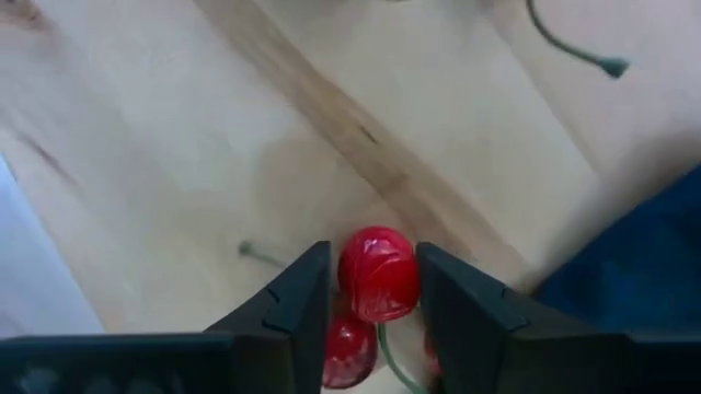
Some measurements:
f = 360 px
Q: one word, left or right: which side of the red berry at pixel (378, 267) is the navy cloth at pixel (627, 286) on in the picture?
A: right
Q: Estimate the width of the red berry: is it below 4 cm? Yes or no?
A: Yes.
